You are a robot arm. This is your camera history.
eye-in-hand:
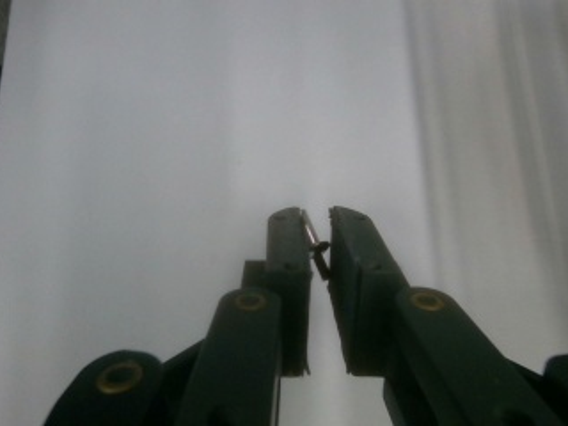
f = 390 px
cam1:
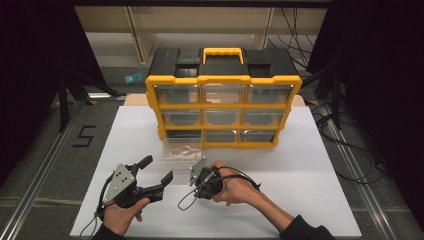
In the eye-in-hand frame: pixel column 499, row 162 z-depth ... 138 millimetres
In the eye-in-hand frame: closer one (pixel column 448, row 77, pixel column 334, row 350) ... pixel column 334, row 350
